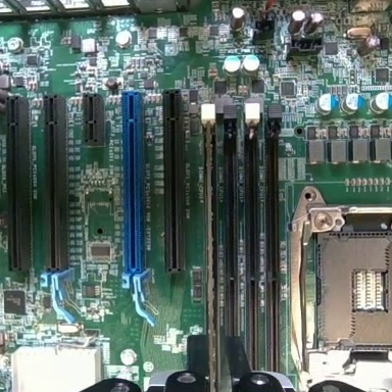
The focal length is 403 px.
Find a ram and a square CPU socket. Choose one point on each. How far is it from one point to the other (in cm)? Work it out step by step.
Ram: pixel (212, 253), depth: about 20.3 cm
Square CPU socket: pixel (369, 288), depth: about 19.8 cm
Difference across the image: about 7.9 cm
Depth difference = 20.3 - 19.8 = 0.5 cm
Straight-line distance = sqrt(difference across the image^2 + depth difference^2) = sqrt(7.9^2 + 0.5^2) = 7.9 cm
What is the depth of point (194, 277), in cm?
20.7
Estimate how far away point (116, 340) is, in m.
0.210
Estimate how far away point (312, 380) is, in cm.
19.7
